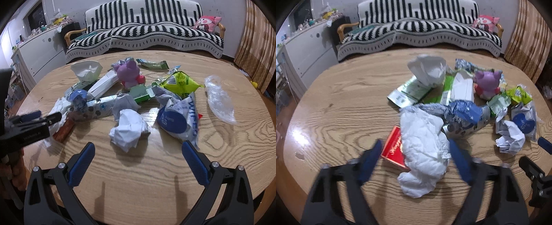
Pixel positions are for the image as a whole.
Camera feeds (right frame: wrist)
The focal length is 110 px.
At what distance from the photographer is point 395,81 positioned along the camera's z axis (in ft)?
0.840

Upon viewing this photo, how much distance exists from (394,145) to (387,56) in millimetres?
334

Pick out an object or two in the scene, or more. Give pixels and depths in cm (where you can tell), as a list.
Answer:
- large crumpled white paper (422, 147): 11.1 cm
- striped sofa (419, 29): 65.5 cm
- wooden table (345, 97): 24.0 cm
- purple plush toy (486, 81): 16.8 cm
- paper ball (509, 136)
- silver-blue wrapper (461, 117): 12.6 cm

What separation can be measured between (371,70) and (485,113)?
33.1 centimetres

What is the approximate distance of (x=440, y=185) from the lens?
123 millimetres

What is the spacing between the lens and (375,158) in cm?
9.3

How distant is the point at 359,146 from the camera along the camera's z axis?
16.3 cm

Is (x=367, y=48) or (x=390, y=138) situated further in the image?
(x=367, y=48)

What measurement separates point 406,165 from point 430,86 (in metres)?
0.155

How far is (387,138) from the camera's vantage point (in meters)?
0.172

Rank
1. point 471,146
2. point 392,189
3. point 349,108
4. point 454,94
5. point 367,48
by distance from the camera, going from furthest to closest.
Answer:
point 367,48 > point 349,108 > point 454,94 > point 471,146 > point 392,189

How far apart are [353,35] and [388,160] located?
1088 millimetres

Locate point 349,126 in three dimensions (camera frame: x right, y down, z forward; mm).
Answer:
(-132, 30, 187)

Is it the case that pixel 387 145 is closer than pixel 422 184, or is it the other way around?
pixel 422 184

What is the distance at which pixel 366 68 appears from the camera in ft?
1.018

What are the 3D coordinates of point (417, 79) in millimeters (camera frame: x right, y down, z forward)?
(6, -68, 212)

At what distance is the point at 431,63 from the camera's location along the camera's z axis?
174 millimetres

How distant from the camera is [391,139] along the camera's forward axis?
0.145m
